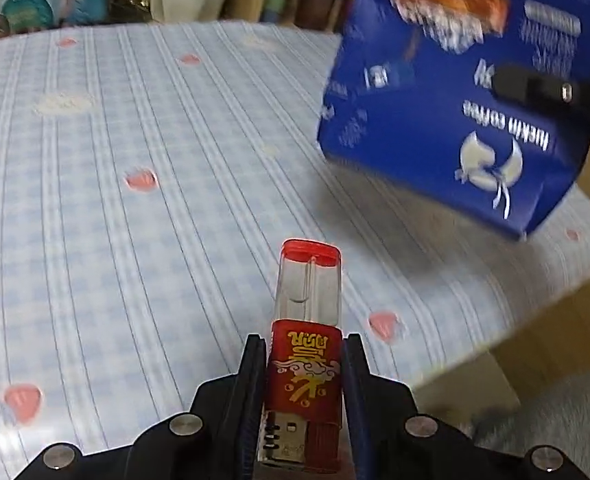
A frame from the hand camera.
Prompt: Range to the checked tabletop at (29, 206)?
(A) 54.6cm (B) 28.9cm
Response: B

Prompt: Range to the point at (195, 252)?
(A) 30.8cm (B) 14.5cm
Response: A

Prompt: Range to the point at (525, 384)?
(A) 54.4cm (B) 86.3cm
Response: B

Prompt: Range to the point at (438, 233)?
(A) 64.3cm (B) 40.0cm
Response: B

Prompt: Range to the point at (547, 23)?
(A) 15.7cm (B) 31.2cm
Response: A

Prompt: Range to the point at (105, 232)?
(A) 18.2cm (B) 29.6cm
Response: B

